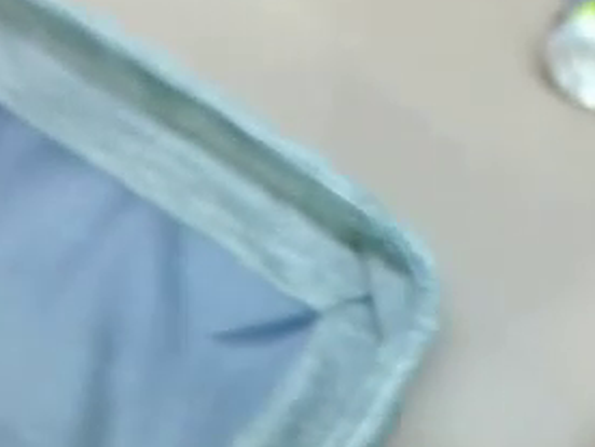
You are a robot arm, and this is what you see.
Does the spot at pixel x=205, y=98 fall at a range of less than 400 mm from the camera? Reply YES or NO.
YES
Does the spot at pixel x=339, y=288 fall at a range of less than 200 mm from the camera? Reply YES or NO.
NO
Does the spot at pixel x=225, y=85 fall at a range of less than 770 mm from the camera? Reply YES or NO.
YES
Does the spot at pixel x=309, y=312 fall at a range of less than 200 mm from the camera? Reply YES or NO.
NO
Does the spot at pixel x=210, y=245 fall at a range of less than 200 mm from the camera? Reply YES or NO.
NO
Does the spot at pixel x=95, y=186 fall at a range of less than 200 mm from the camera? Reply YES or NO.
NO
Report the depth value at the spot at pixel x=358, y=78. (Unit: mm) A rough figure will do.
~343 mm
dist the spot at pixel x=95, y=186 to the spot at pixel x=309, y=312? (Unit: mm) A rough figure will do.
~106 mm
